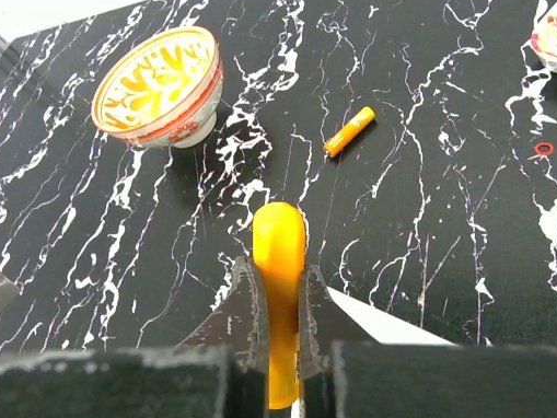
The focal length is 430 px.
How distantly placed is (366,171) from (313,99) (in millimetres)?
91

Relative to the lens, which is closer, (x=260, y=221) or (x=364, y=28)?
(x=260, y=221)

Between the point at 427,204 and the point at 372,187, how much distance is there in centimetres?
3.7

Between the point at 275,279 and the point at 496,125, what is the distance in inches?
8.08

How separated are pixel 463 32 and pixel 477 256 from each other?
0.609 feet

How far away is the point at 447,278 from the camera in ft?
0.73

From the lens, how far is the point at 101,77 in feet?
1.67

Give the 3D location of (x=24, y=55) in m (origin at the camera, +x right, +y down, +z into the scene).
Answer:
(-0.375, -0.227, 0.649)

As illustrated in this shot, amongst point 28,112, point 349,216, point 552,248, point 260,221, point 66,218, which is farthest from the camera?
point 28,112

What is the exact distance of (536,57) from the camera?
0.911 ft

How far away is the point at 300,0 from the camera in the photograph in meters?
0.43

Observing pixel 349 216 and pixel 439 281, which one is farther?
pixel 349 216

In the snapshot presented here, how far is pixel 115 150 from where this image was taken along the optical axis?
16.34 inches

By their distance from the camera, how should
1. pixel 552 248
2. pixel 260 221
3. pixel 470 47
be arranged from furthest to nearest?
pixel 470 47 → pixel 552 248 → pixel 260 221

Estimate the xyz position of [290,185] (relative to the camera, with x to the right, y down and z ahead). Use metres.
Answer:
(0.009, -0.016, 0.302)

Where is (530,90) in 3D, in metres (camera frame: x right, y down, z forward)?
(0.160, -0.075, 0.266)

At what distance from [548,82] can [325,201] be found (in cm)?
15.9

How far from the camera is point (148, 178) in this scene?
1.219 ft

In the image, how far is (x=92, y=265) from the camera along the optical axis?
13.40 inches

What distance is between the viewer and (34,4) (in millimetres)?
638

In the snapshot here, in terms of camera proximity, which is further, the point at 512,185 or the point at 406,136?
the point at 406,136

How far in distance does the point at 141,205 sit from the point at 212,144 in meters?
0.08

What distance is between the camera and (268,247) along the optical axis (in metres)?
0.13
